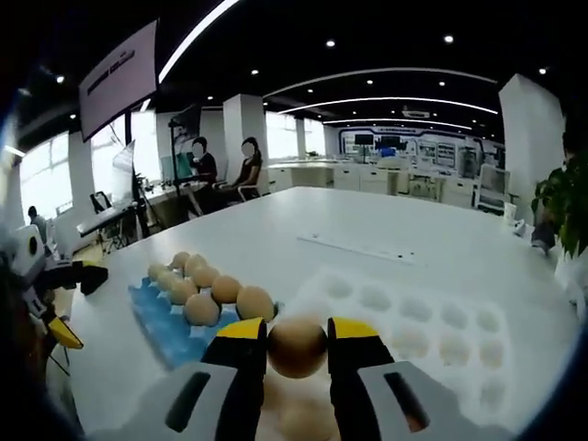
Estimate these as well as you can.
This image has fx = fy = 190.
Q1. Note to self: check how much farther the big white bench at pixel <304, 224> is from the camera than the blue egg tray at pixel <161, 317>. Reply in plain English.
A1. Seen from the camera, the big white bench at pixel <304, 224> lies further off than the blue egg tray at pixel <161, 317> by about 14.6 in.

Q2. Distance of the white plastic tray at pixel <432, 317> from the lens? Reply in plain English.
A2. The camera is separated from the white plastic tray at pixel <432, 317> by 6.5 in.

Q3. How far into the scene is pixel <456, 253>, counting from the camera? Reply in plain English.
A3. Pixel <456, 253> lies at roughly 13.1 in from the camera.

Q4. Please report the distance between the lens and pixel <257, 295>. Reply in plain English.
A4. The photo places pixel <257, 295> at a depth of 8.0 in.

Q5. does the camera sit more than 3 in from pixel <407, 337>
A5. Yes.

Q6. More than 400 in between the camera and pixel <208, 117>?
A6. No.

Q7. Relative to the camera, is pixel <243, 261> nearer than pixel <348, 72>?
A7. Yes.

